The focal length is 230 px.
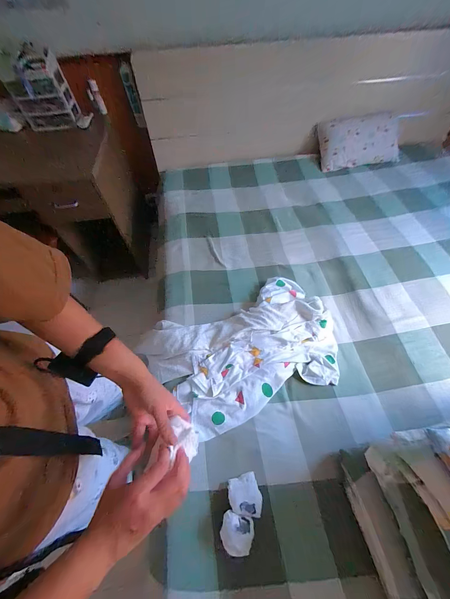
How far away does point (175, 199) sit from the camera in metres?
1.240

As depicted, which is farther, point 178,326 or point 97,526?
point 178,326

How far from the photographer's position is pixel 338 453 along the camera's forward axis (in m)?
0.632

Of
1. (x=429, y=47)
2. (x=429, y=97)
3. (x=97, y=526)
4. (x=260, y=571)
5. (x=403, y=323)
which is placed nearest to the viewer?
(x=97, y=526)

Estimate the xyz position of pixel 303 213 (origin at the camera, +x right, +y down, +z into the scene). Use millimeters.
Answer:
(418, -461, 1206)

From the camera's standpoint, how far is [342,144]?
1220 millimetres

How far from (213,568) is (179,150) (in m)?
1.697

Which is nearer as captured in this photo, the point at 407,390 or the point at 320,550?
the point at 320,550

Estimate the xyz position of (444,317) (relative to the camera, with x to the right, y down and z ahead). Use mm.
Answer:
(809, 66, 830)

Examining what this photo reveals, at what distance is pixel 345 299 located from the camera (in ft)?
2.961

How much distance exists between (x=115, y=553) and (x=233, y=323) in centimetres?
58.8

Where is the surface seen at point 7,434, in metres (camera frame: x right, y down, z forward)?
(-0.278, 0.173, 0.289)

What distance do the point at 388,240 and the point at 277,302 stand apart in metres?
0.638

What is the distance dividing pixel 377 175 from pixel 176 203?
118.2 cm

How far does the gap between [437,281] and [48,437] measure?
126.9cm

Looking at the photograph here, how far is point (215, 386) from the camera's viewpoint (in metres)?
0.714

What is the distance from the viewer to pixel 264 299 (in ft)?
2.757

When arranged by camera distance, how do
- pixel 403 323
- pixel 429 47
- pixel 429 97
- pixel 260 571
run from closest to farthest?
pixel 260 571 < pixel 403 323 < pixel 429 47 < pixel 429 97

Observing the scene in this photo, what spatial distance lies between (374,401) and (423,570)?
1.152ft

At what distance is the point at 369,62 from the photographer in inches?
41.37

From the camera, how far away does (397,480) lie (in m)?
0.469

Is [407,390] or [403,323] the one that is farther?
[403,323]

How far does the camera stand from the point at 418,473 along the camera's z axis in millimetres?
418
